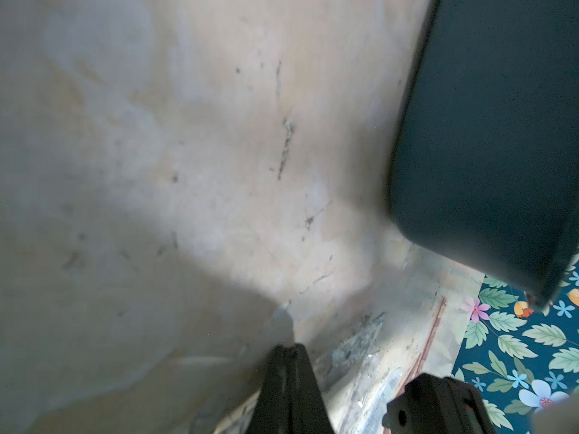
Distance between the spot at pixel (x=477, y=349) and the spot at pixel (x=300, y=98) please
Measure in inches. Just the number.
32.2
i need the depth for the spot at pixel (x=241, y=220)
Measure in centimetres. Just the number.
6.4
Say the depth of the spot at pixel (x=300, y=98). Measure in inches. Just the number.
2.6
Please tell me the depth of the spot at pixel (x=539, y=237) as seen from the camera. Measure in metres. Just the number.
0.084
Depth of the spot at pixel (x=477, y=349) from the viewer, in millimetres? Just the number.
621
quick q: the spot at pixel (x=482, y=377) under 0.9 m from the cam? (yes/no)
yes
